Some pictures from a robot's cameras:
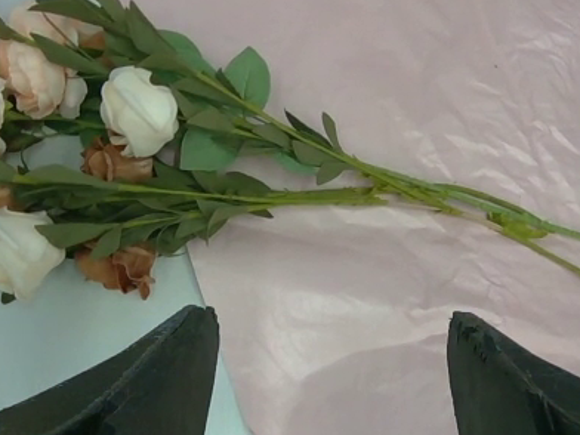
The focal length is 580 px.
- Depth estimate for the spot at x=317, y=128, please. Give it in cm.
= 39.6
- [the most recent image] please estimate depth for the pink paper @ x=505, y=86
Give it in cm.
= 43.1
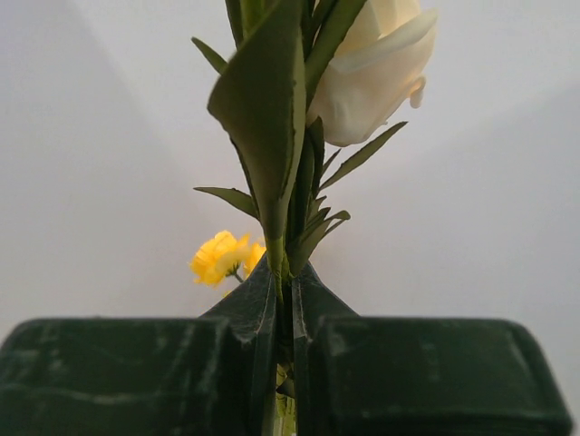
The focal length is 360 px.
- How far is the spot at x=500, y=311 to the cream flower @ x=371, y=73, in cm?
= 36.4
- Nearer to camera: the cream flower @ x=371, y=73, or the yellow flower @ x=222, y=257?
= cream flower
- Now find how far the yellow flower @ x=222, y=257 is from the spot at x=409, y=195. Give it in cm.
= 20.6
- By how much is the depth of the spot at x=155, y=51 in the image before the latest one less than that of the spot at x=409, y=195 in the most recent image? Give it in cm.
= 6.3
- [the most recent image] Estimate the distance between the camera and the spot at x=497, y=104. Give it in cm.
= 35.2
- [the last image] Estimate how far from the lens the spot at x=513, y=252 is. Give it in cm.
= 36.1
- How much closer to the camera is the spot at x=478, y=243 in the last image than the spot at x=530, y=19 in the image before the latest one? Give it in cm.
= 8.2
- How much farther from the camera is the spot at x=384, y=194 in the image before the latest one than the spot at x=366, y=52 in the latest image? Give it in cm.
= 29.4
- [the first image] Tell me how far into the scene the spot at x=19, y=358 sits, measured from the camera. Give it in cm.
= 33.1
